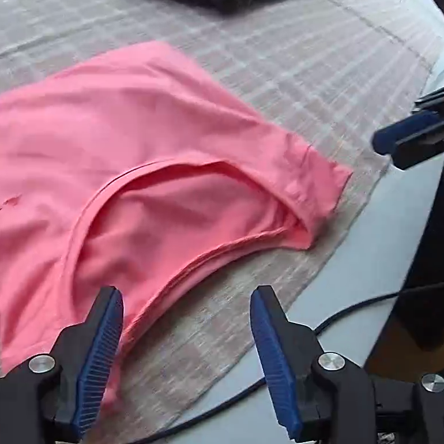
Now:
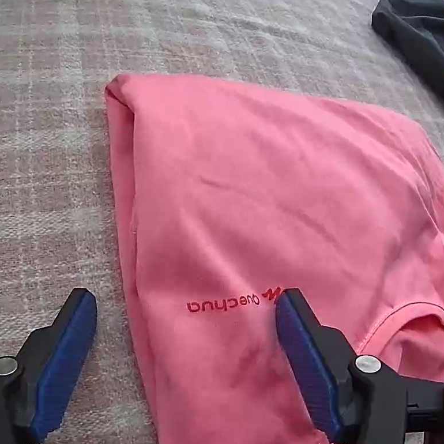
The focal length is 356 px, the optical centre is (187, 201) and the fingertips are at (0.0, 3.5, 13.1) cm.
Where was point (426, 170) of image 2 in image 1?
[163, 70]
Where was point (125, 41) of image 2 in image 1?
out of view
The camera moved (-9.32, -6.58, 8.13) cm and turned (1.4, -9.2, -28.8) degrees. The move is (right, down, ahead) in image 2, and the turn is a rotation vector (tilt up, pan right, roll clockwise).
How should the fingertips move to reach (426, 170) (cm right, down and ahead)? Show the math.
Match in image 1: (163, 70)
Lens distortion: too large to triangulate
Depth by eye ≈ 20.8 cm
Right of the camera ≈ 16.7 cm
Down from the camera ≈ -2.2 cm
From the fingertips = (right, down, depth) − fingertips = (16.7, -2.2, 20.8) − (0.0, 3.5, 13.1) = (16.7, -5.7, 7.7) cm
If I closed now, would that point be between the fingertips? no
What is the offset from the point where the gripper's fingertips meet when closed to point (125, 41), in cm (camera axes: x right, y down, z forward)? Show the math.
Match in image 1: out of view, so can't triangulate
Depth by eye ≈ 19.6 cm
Right of the camera ≈ -3.7 cm
Down from the camera ≈ -9.6 cm
From the fingertips = (right, down, depth) − fingertips = (-3.7, -9.6, 19.6) − (0.0, 3.5, 13.1) = (-3.7, -13.1, 6.5) cm
If I closed now, would that point be between the fingertips? no
